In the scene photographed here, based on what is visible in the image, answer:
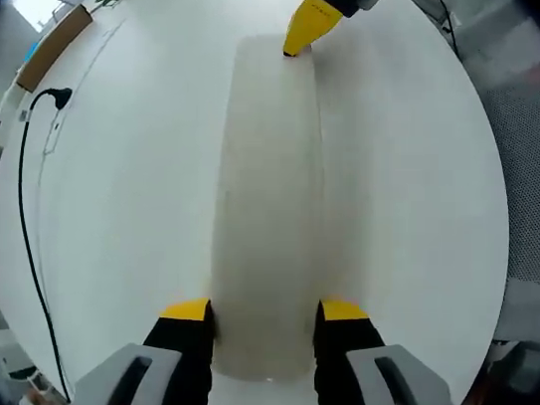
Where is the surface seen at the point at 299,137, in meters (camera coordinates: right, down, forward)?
(0.016, -0.035, 0.108)

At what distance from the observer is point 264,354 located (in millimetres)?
90

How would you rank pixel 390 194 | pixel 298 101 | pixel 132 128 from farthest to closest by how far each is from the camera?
1. pixel 132 128
2. pixel 390 194
3. pixel 298 101

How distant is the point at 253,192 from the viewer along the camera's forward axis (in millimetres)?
104

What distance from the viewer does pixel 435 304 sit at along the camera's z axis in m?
0.116

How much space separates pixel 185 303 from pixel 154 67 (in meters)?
0.228

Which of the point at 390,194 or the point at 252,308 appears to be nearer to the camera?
the point at 252,308

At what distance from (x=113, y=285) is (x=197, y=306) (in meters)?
0.103

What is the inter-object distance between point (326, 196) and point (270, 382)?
122mm

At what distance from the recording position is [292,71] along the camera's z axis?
0.377 feet

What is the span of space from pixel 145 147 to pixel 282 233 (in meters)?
0.135

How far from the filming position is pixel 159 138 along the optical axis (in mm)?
150

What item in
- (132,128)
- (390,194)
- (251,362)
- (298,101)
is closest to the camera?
(251,362)

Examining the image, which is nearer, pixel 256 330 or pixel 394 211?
pixel 256 330

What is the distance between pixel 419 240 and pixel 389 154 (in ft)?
0.225

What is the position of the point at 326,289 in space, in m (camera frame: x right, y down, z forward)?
(0.037, 0.056, 0.125)

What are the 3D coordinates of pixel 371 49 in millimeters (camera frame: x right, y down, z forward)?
(107, -163, 160)

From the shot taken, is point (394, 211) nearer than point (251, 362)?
No

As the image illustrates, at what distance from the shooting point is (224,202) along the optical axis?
106mm

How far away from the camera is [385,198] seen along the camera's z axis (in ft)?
0.435

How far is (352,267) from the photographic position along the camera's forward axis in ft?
0.414

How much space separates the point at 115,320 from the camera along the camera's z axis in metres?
0.125

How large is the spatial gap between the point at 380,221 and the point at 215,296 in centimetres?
11.4
